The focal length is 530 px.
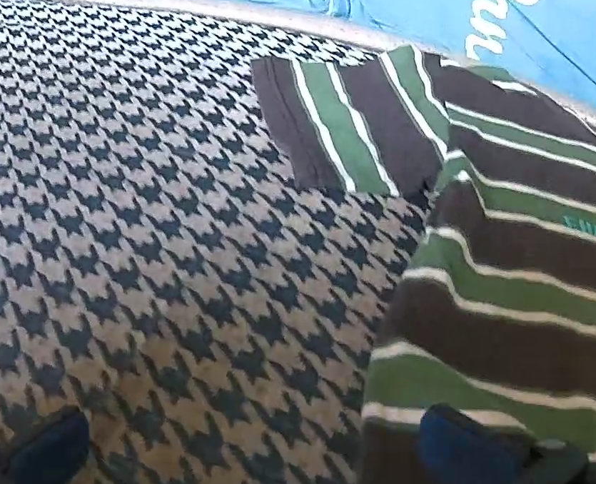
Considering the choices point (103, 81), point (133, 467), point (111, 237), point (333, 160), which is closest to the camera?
point (133, 467)

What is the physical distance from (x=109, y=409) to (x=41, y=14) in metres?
0.467

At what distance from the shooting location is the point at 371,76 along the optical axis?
414 mm

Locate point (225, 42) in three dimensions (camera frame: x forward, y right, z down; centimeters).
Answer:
(45.3, -6.2, -18.0)

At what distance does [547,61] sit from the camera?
0.480 metres

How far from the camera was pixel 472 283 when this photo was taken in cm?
27.4

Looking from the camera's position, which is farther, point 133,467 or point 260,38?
point 260,38

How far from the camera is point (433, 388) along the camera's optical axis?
0.679ft

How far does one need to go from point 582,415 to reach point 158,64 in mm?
389

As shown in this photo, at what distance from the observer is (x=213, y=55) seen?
1.419 ft

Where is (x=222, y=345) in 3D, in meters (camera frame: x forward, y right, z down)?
(0.224, -0.032, 0.044)

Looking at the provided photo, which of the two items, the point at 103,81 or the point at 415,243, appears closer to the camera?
the point at 415,243

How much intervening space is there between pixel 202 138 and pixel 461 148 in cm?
17.6

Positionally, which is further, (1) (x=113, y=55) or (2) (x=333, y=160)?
(1) (x=113, y=55)

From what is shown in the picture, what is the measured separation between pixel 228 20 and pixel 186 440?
0.434 meters

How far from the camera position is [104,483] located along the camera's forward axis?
0.551 feet

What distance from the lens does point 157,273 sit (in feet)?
0.825

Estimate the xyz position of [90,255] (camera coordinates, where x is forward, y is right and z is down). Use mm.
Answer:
(254, -104, 6)

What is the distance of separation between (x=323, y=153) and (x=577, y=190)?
19.2 cm

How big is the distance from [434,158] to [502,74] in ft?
0.505

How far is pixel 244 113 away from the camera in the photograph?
1.211 feet

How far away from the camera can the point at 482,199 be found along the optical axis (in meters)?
0.327

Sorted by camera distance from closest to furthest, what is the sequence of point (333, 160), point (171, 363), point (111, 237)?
point (171, 363), point (111, 237), point (333, 160)
